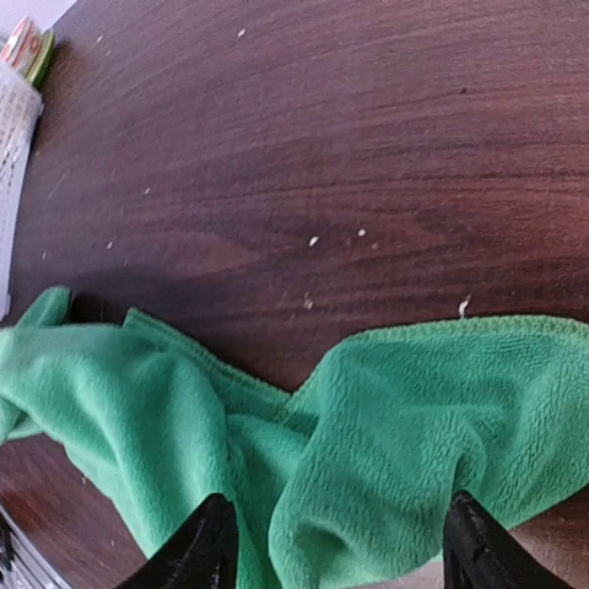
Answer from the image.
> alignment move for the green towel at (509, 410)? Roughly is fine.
5 cm right, 1 cm up
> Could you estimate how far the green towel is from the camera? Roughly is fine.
12 cm
